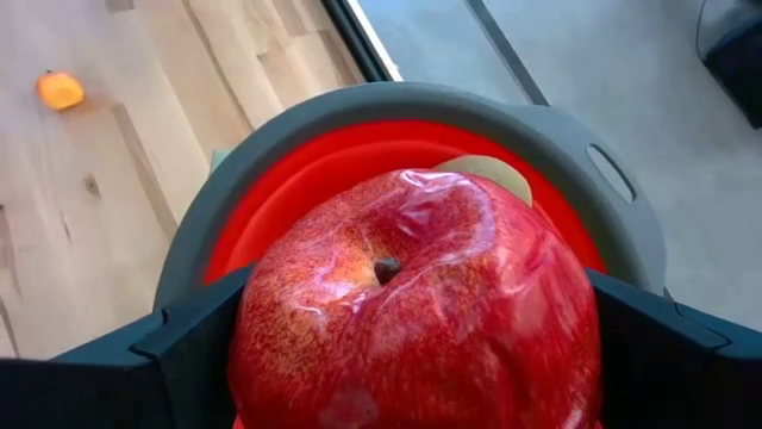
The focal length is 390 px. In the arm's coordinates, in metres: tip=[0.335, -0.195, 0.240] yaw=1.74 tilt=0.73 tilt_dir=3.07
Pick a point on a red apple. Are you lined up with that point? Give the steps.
Red apple: at (417, 311)
Going straight down, the gripper lands at: (417, 277)
Offset right in the picture ≈ -0.013 m
Offset up in the picture ≈ -0.013 m
Picture right, in the arm's axes = (cos(yaw), sin(yaw)) = (cos(1.74), sin(1.74)) = (-0.168, 0.986)
Picture up, in the arm's axes = (-sin(yaw), cos(yaw)) = (-0.986, -0.168)
Move = offset right × picture right + offset up × picture up = -0.013 × (-0.168, 0.986) + (-0.013) × (-0.986, -0.168) = (0.015, -0.011) m
New position = tip + move = (0.335, -0.195) + (0.015, -0.011) = (0.350, -0.206) m
Distance to move = √(0.015² + (-0.011)²) = 0.019 m
Lined up (within 0.02 m)? 0.019 < 0.02, so yes
